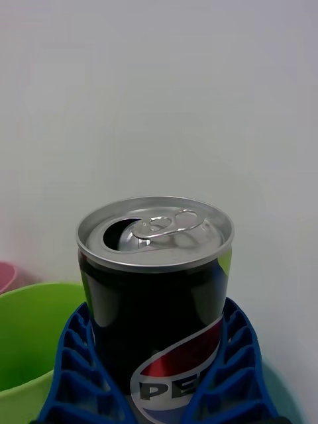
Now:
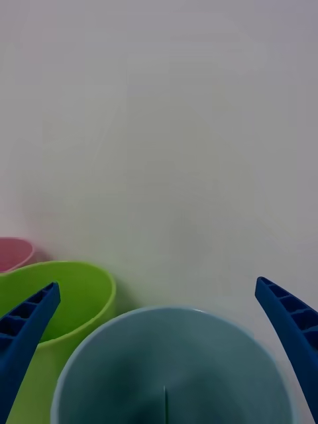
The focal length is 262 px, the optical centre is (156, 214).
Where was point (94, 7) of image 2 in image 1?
[61, 12]
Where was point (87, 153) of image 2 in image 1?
[66, 166]
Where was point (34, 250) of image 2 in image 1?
[17, 272]
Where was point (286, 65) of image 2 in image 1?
[269, 62]
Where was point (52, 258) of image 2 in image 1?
[36, 279]
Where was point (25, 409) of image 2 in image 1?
out of view
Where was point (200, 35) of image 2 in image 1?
[176, 35]
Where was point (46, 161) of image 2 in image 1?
[23, 178]
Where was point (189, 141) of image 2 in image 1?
[173, 148]
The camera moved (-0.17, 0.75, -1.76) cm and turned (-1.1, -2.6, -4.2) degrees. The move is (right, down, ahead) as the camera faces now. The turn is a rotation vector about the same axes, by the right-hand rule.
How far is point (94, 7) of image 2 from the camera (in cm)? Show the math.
Match in image 1: (61, 12)
Lens distortion: too large to triangulate
Estimated depth ~ 28.3 cm
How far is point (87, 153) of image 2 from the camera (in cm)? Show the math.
Match in image 1: (66, 166)
Lens distortion: small
Without the rotation = (66, 166) rotated by (1.1, 2.6, 4.2) degrees = (83, 156)
Disparity in x = 83 - 87 = -4 px, too small to triangulate
Estimated depth ~ 33.8 cm
